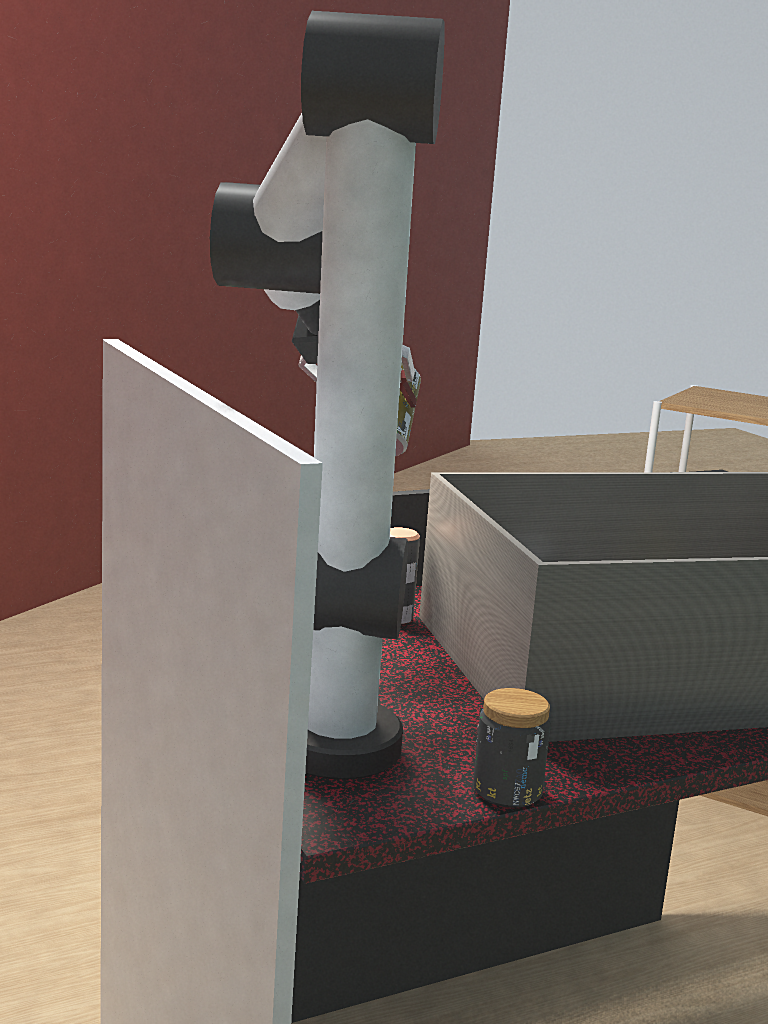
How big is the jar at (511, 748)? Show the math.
Real size ≈ 12.1 cm
Endpoints: (505, 806), (518, 689)
Size in pixels = √((518 - 505)² + (806 - 689)²) = 118 px
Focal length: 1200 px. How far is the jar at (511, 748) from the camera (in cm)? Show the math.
Depth = focal length · real size / size in pixels = 1200 · 12.1 / 118 = 123.1 cm
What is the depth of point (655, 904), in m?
2.46
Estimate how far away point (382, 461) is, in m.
1.22
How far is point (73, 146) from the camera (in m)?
3.64
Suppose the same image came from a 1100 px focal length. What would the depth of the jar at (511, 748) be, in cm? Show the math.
Depth = focal length · real size / size in pixels = 1100 · 12.1 / 118 = 112.8 cm
